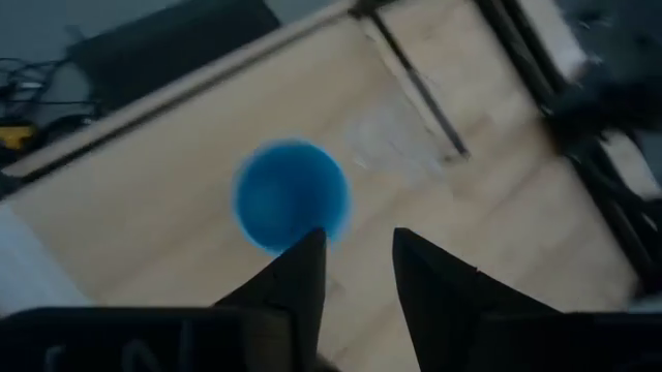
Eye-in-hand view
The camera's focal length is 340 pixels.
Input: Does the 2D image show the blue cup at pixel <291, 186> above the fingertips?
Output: Yes.
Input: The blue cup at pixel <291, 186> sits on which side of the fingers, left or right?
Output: Left.
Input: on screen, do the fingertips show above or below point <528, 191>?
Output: Below.
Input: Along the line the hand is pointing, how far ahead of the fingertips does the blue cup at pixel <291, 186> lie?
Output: Approx. 0.125 metres.
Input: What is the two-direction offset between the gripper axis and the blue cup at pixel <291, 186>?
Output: 0.040 metres left; 0.024 metres down.
